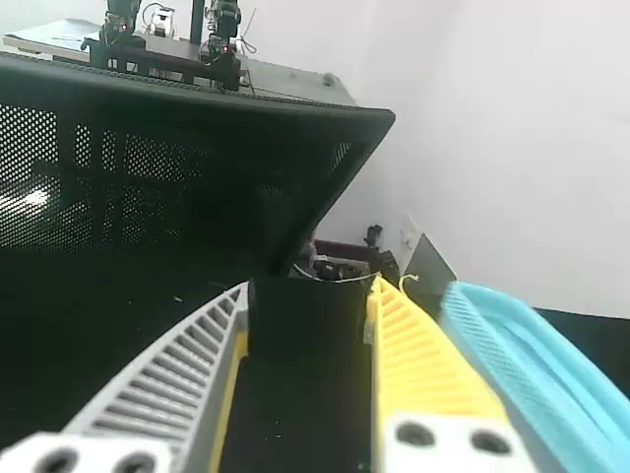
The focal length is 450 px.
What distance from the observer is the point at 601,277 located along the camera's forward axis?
2.757 feet

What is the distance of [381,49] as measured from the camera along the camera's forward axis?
63.19 inches

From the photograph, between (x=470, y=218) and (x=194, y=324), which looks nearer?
(x=194, y=324)

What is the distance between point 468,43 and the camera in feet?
4.500

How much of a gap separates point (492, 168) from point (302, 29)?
82.7 centimetres

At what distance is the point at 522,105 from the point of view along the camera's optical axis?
111.1 centimetres

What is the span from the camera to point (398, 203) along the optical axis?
1670 millimetres

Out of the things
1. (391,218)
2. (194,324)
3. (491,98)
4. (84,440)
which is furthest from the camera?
(391,218)

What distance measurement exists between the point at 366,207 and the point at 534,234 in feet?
2.551

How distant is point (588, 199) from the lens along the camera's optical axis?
2.939 ft

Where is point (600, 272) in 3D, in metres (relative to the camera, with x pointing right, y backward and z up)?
(0.558, -0.844, -0.078)

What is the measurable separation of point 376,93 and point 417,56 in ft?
0.608

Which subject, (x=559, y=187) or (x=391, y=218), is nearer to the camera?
(x=559, y=187)

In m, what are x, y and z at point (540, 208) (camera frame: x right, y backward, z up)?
(0.537, -1.019, 0.051)

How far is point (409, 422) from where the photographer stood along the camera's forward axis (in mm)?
81

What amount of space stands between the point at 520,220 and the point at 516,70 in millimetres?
389

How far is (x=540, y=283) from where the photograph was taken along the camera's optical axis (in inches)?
38.93
